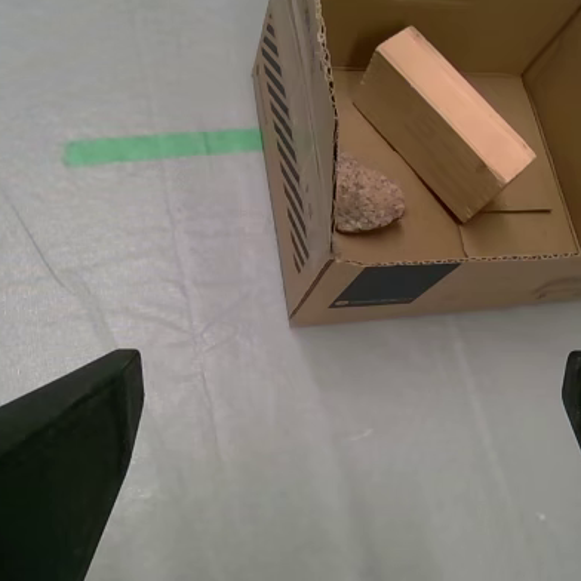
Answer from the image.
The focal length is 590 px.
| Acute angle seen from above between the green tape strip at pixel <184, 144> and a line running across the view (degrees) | 13 |
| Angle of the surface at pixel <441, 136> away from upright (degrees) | 1 |
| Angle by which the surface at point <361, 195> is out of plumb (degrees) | 61 |
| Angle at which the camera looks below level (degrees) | 68 |
